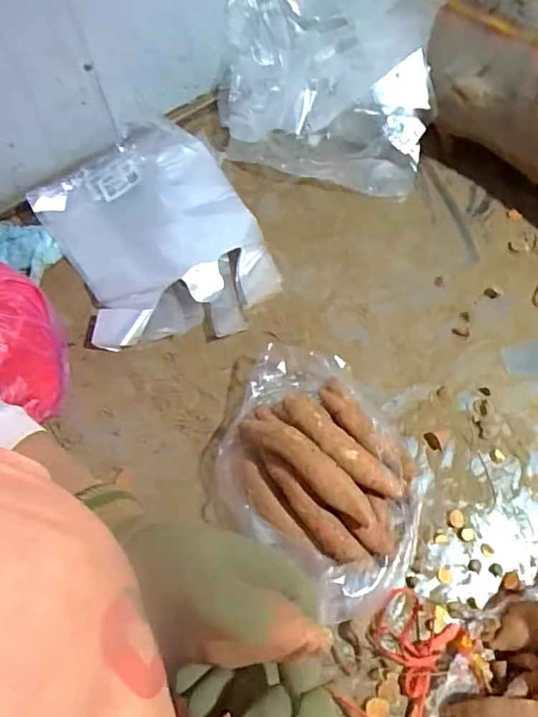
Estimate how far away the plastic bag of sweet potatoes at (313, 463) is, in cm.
56.4
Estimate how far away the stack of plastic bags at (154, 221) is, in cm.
72.6
